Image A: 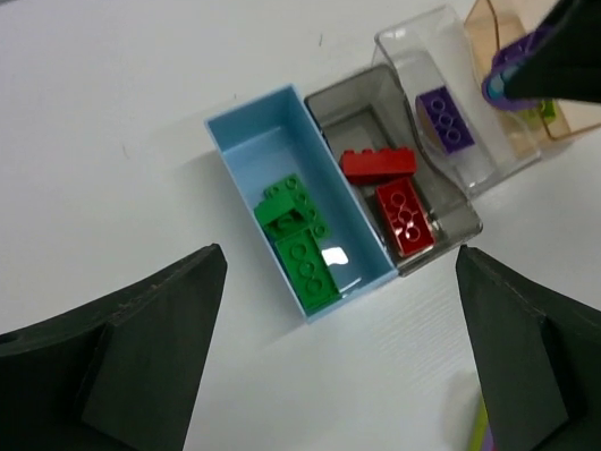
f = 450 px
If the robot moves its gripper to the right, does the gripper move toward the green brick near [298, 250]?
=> nope
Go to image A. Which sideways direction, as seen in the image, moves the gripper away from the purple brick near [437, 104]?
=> left
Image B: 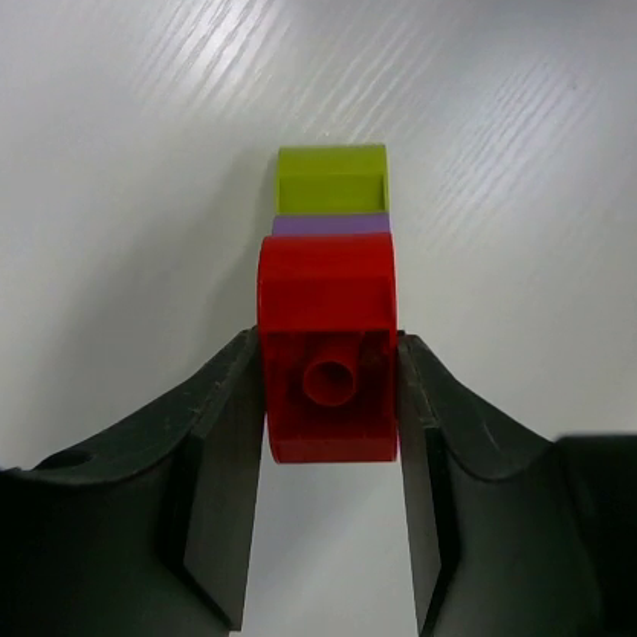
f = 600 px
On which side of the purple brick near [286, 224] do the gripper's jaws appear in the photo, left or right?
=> right
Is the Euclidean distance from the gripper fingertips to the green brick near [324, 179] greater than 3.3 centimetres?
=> yep
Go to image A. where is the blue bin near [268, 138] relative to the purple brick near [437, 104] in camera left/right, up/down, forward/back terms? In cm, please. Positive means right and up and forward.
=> [-15.6, -3.4, -1.7]
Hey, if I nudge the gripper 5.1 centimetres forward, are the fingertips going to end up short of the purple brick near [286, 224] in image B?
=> nope
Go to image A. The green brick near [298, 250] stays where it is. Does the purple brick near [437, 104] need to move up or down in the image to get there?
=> down
